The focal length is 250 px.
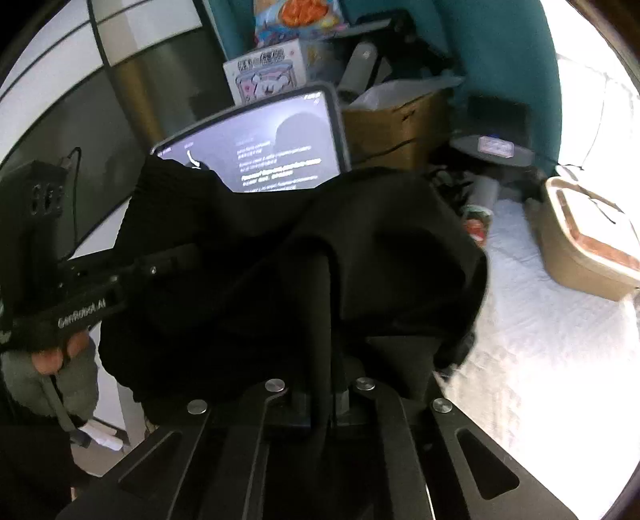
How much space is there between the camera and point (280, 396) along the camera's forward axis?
2.67 inches

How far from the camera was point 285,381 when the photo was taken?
0.075 metres

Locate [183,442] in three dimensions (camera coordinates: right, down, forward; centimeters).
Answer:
(-3.5, 4.4, 4.6)

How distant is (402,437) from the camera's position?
4.7 cm

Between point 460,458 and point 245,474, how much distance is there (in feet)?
0.159

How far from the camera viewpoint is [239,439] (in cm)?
4.8

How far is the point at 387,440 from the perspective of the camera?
0.047 meters

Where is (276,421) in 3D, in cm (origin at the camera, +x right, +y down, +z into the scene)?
(-1.2, 4.0, 5.8)

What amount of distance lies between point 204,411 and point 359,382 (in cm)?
5.0

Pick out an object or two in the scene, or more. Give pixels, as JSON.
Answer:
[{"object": "cardboard box", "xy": [395, 128]}]

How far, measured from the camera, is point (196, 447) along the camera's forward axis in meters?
0.047

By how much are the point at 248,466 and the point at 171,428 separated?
0.029m

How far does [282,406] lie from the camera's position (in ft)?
0.213

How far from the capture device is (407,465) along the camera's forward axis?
0.125 ft
